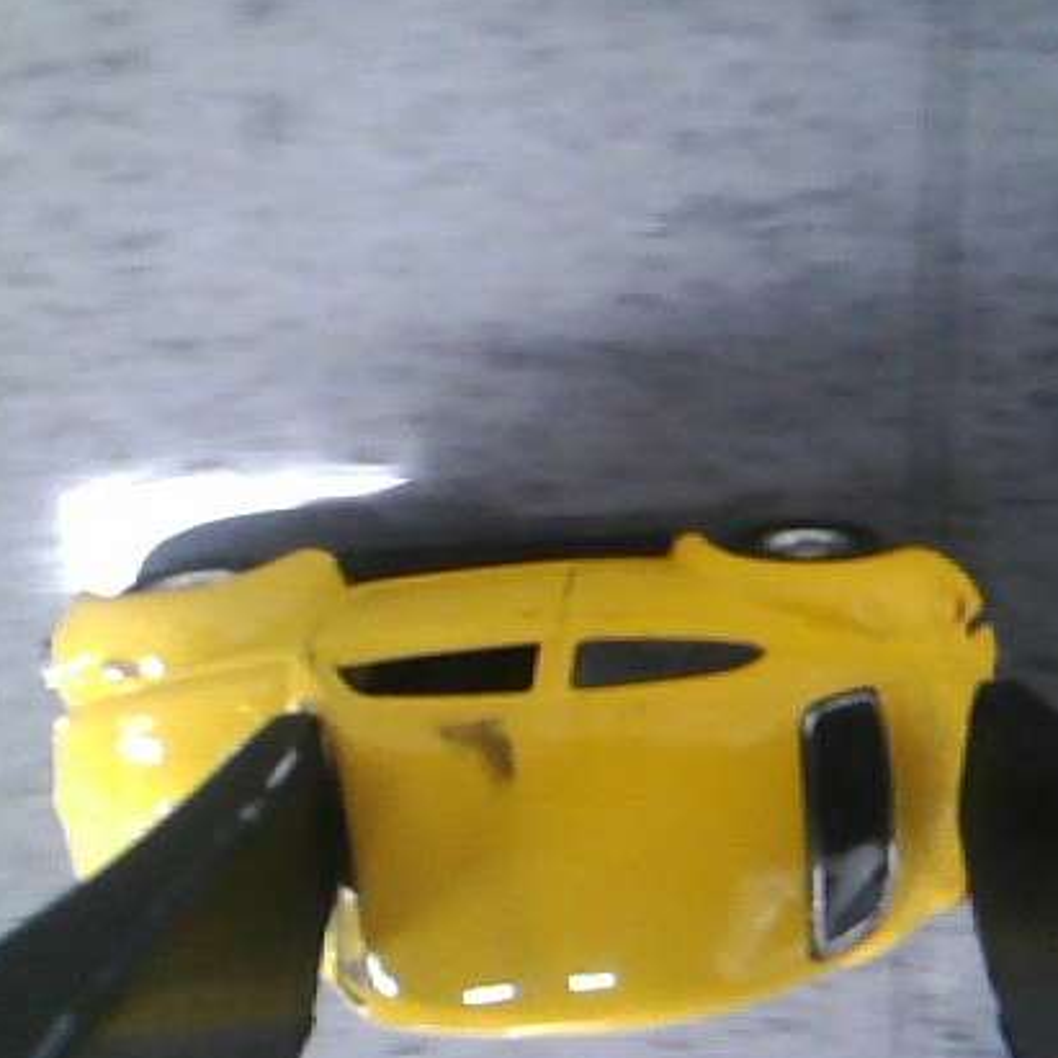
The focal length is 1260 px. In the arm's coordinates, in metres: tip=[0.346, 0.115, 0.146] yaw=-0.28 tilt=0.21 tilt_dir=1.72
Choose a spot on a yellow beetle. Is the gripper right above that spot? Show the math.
Yellow beetle: pixel (649, 786)
Where the gripper would land: (671, 797)
Offset right in the image ≈ -0.001 m
Offset up in the image ≈ 0.005 m
Image right, in the arm's axes = (cos(yaw), sin(yaw)) = (cos(-0.28), sin(-0.28)) = (0.961, -0.276)
Image up, in the arm's axes = (-sin(yaw), cos(yaw)) = (0.276, 0.961)
Move = offset right * image right + offset up * image up = -0.001 * (0.961, -0.276) + 0.005 * (0.276, 0.961) = (0.000, 0.005) m
Target = tip + move = (0.346, 0.115) + (0.000, 0.005) = (0.346, 0.120) m
Length of the move = sqrt(0.000^2 + 0.005^2) = 0.005 m
Lined up (within 0.02 m)? 0.005 < 0.02, so yes
